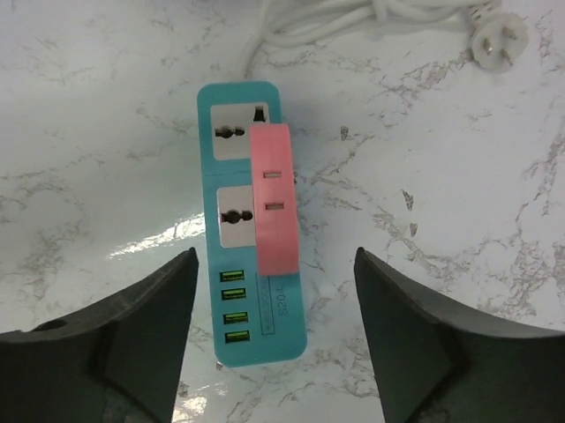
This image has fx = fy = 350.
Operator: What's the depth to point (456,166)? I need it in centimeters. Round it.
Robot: Close to 24 centimeters.
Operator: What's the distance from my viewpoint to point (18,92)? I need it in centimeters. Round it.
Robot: Maybe 22 centimeters.
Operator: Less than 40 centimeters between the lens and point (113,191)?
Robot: yep
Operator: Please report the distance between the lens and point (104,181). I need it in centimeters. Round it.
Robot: Roughly 22 centimeters from the viewpoint.
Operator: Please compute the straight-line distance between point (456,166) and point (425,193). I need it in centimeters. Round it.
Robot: I get 3 centimeters.
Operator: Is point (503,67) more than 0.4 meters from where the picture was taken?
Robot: nope
